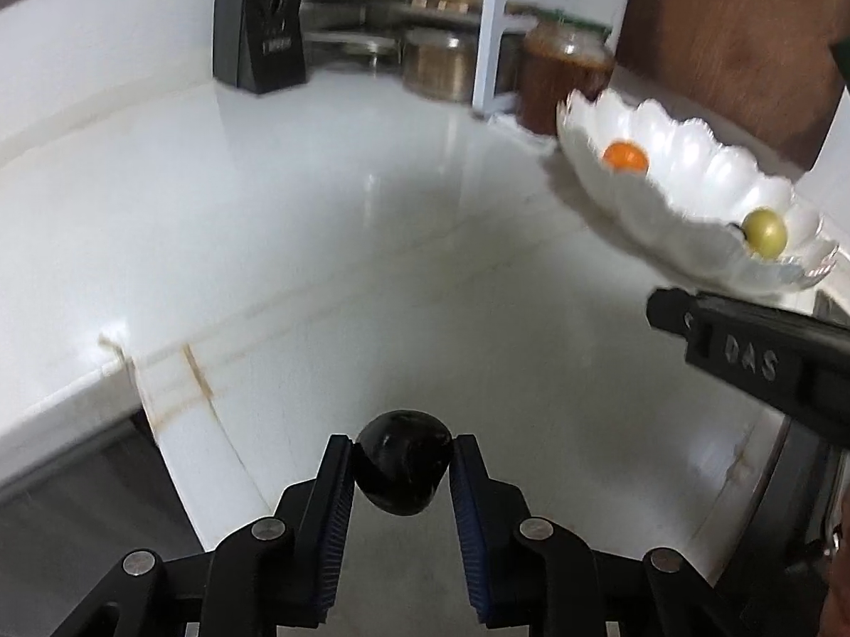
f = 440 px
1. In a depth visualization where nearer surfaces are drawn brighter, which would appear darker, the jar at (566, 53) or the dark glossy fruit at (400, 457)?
the jar
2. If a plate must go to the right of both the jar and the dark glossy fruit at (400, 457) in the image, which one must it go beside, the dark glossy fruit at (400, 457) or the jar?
the jar
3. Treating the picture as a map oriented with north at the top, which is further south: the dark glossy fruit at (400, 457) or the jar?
the dark glossy fruit
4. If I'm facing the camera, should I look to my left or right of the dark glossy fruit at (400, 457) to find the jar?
left
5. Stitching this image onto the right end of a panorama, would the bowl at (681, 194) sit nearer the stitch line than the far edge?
no
